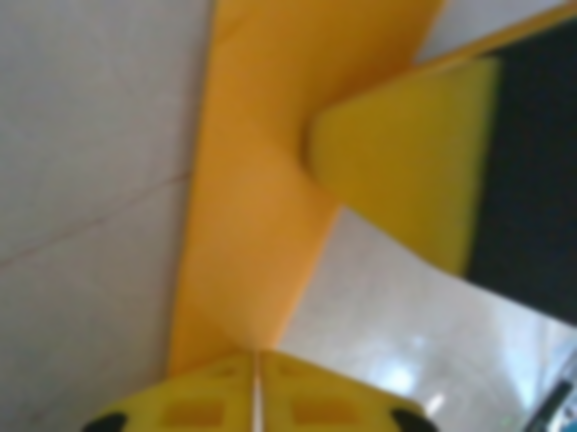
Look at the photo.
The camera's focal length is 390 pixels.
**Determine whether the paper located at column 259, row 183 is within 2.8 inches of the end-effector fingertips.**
Yes.

